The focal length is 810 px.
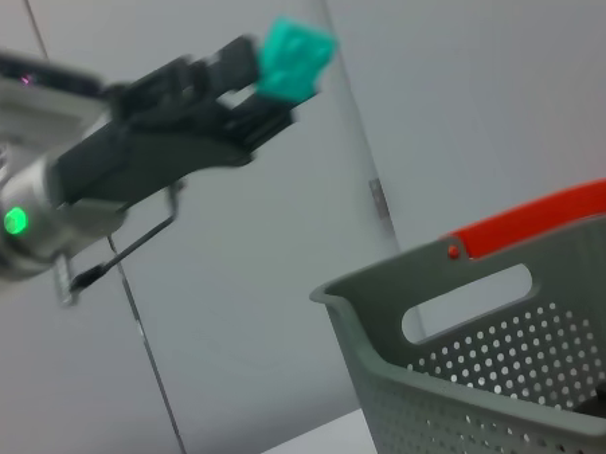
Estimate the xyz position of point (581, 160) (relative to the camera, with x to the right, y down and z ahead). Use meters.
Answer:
(0.216, -0.052, 0.648)

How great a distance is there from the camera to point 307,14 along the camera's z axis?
90.7 centimetres

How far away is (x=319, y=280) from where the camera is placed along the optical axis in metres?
0.914

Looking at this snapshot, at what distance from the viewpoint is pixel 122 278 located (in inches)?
34.07

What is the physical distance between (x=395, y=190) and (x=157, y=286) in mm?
278

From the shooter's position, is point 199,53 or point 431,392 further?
point 199,53

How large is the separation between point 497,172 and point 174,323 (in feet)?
1.234

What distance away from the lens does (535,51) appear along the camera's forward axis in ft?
2.161

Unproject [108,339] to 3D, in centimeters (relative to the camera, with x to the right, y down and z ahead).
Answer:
(-20.8, 12.0, 86.0)

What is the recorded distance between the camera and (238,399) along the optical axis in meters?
0.894

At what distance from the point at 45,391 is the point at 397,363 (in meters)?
0.447

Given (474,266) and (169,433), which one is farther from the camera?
(169,433)

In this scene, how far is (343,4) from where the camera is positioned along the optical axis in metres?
0.870

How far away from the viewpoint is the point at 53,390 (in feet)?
2.772

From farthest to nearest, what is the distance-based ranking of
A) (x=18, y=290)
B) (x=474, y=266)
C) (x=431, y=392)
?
(x=18, y=290) > (x=474, y=266) > (x=431, y=392)

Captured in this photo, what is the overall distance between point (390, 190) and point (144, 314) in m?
0.301

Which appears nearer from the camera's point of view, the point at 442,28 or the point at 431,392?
the point at 431,392

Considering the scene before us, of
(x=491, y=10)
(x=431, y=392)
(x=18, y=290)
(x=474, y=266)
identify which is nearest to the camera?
(x=431, y=392)

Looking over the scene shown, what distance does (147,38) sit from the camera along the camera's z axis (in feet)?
2.850

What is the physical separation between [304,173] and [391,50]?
0.560 feet

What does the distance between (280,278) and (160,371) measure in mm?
165

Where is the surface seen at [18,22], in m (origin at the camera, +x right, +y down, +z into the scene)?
(-0.293, -0.210, 0.837)

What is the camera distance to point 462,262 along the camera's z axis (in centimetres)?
58.3
